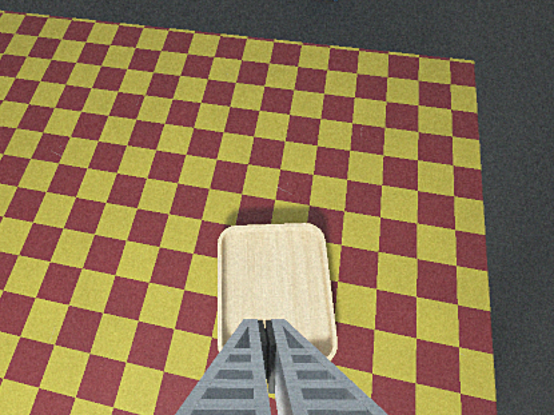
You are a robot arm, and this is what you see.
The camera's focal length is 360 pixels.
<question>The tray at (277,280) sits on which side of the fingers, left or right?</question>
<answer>Right.</answer>
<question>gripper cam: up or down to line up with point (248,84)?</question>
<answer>Up.</answer>
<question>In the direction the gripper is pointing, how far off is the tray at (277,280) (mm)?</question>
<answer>Approximately 254 millimetres.</answer>
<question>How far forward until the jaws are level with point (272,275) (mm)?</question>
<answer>Approximately 256 millimetres.</answer>
